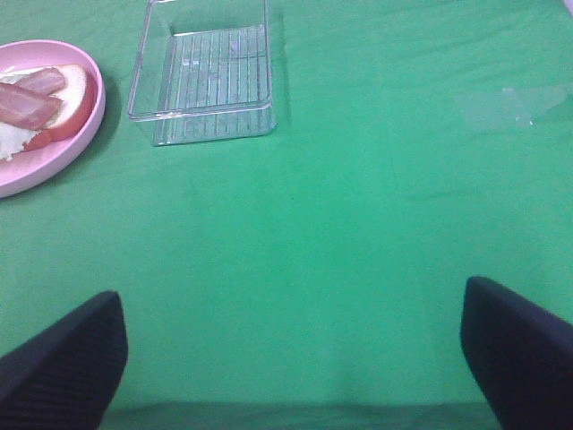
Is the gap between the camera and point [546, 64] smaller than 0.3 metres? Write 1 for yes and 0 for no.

0

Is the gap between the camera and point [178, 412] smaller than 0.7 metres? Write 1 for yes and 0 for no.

1

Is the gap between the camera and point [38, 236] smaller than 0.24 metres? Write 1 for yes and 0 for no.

0

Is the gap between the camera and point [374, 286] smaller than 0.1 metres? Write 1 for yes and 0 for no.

0

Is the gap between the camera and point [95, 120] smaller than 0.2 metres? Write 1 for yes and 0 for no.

0

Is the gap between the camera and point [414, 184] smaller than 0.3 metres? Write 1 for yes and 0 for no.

0

